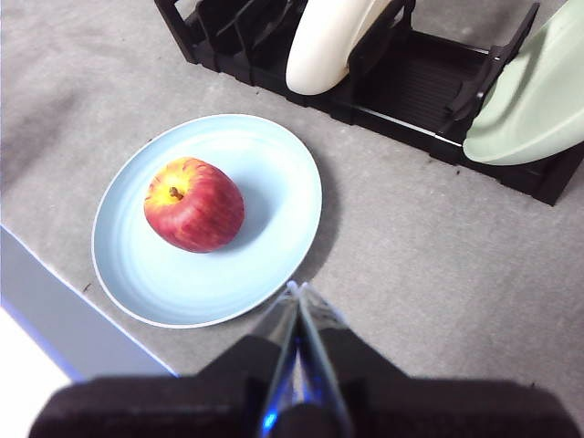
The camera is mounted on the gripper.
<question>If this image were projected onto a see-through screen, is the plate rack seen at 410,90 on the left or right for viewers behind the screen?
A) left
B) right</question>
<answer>A</answer>
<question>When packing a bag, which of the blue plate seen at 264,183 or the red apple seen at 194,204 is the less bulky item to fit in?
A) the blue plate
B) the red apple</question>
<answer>B</answer>
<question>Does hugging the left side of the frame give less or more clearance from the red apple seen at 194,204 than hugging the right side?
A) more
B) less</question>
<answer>B</answer>
